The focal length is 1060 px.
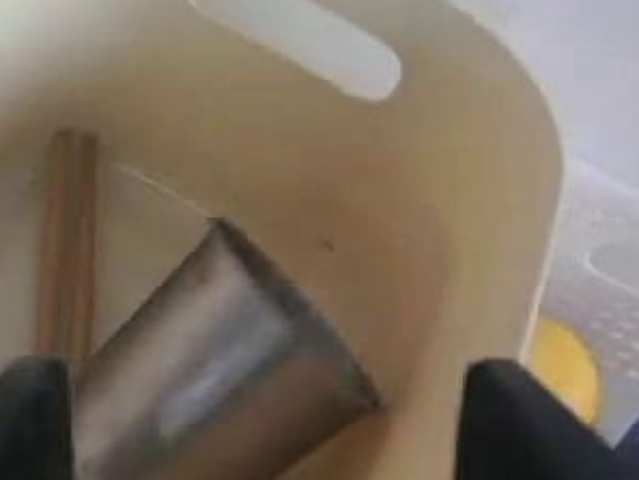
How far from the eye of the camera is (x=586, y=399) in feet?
1.227

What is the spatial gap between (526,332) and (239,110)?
6.44 inches

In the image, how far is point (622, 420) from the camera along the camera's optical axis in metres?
0.434

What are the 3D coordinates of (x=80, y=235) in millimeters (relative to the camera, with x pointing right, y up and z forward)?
(-89, 2, 394)

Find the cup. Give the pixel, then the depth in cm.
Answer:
[211,379], 29.7 cm

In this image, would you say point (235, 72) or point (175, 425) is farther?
point (235, 72)

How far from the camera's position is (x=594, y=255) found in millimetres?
406

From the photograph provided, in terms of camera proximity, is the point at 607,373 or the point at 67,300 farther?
the point at 607,373

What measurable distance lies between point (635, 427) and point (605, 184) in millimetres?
89

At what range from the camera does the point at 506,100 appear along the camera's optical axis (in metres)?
0.314

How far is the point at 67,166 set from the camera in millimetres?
404

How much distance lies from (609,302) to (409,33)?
0.151 meters

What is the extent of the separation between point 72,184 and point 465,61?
164mm

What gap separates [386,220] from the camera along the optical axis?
375mm

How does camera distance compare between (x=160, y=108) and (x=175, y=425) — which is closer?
(x=175, y=425)

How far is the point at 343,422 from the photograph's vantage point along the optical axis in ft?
1.014

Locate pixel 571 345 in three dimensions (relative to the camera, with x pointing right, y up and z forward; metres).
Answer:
(0.088, -0.036, 0.384)

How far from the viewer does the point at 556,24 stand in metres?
0.334

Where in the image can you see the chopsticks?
[67,250]
